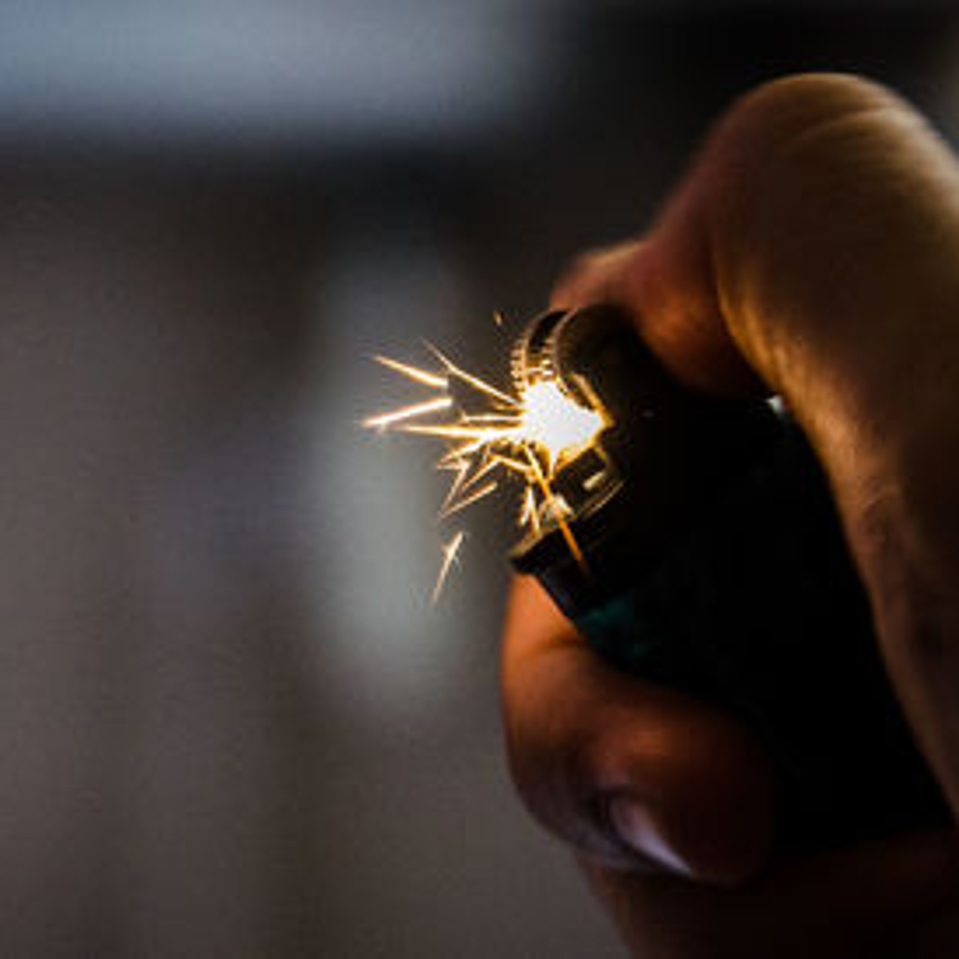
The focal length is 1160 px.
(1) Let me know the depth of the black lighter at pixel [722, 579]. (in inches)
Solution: About 4.2 in.
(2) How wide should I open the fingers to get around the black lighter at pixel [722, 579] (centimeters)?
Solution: About 2.5 cm.
